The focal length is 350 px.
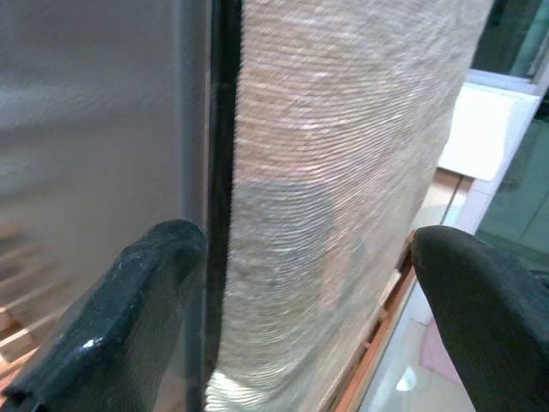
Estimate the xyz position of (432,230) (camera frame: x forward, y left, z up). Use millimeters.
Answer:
(97, -42, -6)

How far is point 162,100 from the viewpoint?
0.12 meters

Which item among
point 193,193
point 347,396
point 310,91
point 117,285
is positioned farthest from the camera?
point 347,396

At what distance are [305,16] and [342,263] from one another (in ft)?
0.38

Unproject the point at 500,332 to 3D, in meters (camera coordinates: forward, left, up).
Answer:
(0.065, -0.041, -0.023)

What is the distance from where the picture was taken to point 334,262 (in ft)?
0.54

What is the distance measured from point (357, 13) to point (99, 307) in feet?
0.33

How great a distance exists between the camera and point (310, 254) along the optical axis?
141mm

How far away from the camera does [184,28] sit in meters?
0.10

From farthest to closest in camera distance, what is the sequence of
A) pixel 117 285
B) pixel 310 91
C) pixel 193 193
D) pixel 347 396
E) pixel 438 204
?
pixel 438 204 → pixel 347 396 → pixel 193 193 → pixel 310 91 → pixel 117 285

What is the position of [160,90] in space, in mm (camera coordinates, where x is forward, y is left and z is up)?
(119, 42, 41)

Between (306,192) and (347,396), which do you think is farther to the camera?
(347,396)

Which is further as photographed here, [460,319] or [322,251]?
[322,251]

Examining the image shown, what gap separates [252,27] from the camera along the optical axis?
95mm

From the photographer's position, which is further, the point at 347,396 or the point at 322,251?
the point at 347,396

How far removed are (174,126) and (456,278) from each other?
0.327 ft

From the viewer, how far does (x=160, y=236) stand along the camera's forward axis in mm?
82

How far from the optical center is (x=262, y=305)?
5.57 inches

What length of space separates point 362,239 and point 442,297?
4.06 inches

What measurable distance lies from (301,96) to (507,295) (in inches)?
2.87

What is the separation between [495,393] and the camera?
0.07 metres

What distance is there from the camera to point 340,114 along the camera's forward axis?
114 millimetres

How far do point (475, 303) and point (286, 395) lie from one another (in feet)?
0.48
